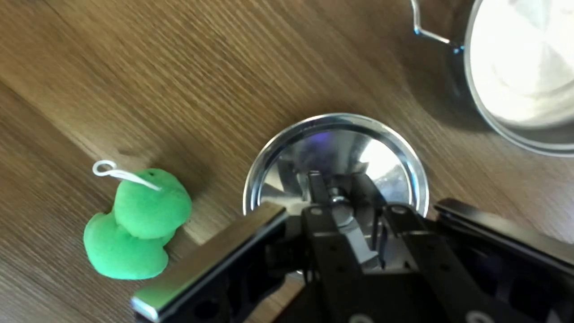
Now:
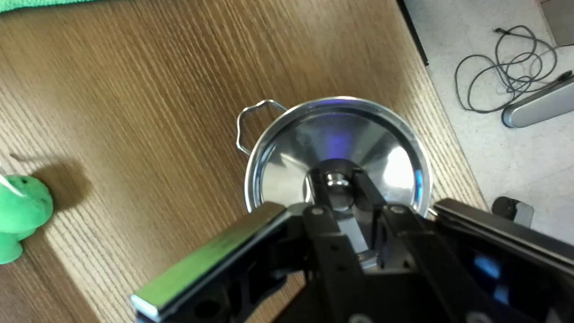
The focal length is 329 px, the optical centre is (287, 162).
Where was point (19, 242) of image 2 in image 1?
[164, 248]
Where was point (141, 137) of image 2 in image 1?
[265, 78]
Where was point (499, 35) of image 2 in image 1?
out of view
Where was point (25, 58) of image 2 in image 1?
[99, 27]
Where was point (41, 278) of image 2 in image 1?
hidden
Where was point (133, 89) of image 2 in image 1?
[238, 18]
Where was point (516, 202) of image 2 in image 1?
out of view
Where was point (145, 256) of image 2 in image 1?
hidden
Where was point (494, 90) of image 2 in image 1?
out of view
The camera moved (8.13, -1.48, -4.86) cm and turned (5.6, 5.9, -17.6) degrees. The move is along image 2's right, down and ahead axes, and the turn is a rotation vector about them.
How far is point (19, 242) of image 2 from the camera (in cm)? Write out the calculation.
Match in image 1: (164, 248)
Lens distortion: small
Without the rotation = (164, 248) rotated by (-5.6, -5.9, 17.6) degrees = (93, 238)
Shift in x = 93 - 19 = 74 px
Pixels from centre = 93 - 287 = -194 px
Depth = (focal length * move right - pixels from centre * move ahead) / shift = (329 * 8.13 - (-194) * (-4.86)) / 74 = (2674.77 - 942.84) / 74 = 1731.93 / 74 = 23.4 cm
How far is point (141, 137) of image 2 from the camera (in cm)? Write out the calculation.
Match in image 1: (265, 78)
Lens distortion: small
Without the rotation = (265, 78) rotated by (-5.6, -5.9, 17.6) degrees = (253, 103)
Shift in x = 253 - 141 = 112 px
Pixels from centre = 253 - 287 = -34 px
Depth = (focal length * move right - pixels from centre * move ahead) / shift = (329 * 8.13 - (-34) * (-4.86)) / 112 = (2674.77 - 165.24) / 112 = 2509.53 / 112 = 22.4 cm
